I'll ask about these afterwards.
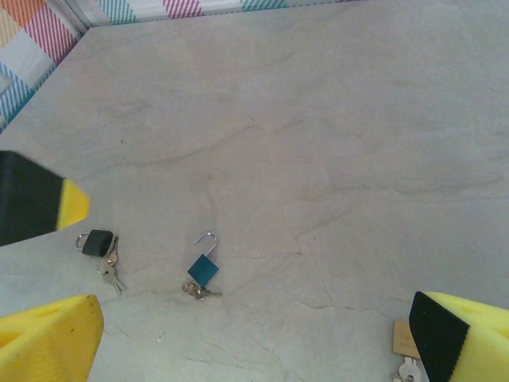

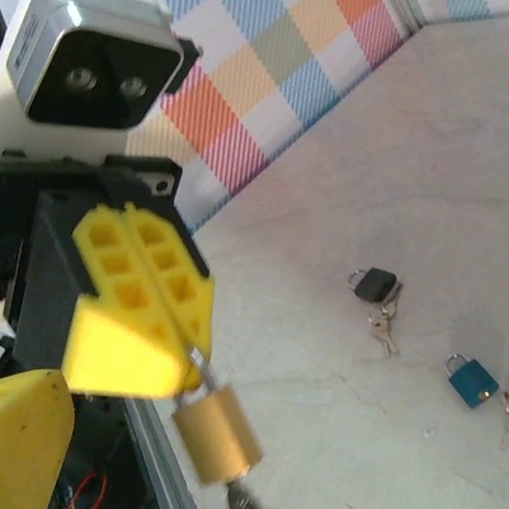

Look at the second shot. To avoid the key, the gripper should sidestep left.
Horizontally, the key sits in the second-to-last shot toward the left.
